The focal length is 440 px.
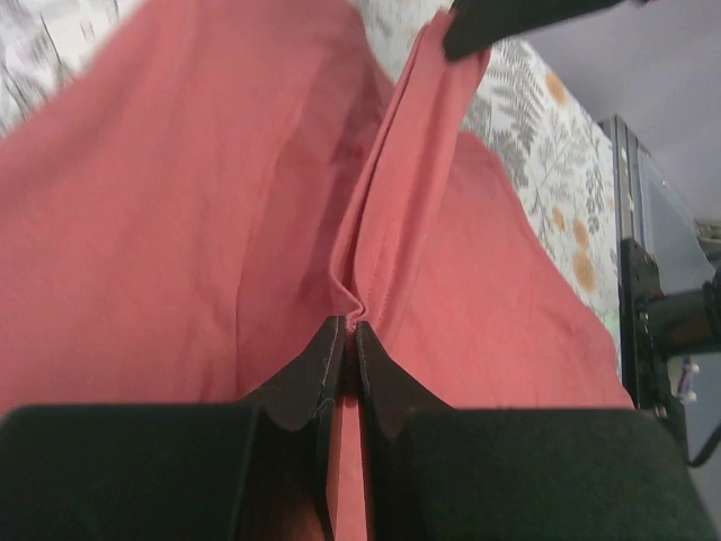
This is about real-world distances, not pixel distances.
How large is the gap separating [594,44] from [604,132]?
122mm

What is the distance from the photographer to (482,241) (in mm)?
324

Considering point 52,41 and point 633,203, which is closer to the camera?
point 52,41

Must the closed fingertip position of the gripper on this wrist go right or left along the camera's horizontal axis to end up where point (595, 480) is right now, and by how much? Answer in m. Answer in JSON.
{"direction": "right", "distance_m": 0.018}

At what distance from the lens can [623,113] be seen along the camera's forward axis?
56.5 cm

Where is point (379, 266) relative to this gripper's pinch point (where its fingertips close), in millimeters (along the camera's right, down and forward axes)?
(13, -21, 33)

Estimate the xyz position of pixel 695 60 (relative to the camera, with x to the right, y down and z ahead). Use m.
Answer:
(0.385, -0.240, 0.489)

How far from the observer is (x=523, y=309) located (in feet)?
1.09

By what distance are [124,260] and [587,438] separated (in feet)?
0.57

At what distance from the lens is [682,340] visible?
41.4 centimetres

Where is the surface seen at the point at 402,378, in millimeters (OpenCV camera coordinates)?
(11, 22, 92)

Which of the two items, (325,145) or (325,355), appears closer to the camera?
(325,355)

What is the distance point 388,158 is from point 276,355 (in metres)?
0.10

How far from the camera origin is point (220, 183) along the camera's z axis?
0.653ft

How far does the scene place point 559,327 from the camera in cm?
35.6

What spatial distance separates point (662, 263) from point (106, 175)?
2.003 ft

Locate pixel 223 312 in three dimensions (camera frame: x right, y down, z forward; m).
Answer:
(-0.054, 0.016, 0.187)

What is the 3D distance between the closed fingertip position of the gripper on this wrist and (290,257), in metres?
0.07

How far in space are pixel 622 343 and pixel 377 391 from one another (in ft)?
1.39

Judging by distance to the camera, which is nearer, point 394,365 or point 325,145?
point 394,365

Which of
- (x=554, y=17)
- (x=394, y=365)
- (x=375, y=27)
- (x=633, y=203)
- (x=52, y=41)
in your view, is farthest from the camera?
(x=633, y=203)

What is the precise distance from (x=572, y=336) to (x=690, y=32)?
36.8 centimetres

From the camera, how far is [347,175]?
24.9cm

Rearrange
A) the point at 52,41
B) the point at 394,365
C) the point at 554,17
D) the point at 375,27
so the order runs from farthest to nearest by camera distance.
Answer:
the point at 375,27
the point at 554,17
the point at 52,41
the point at 394,365

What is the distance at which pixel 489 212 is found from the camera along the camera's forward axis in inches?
13.34

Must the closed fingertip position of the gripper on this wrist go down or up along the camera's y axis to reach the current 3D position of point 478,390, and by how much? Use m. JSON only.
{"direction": "down", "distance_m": 0.055}

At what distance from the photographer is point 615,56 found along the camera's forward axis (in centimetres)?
49.8
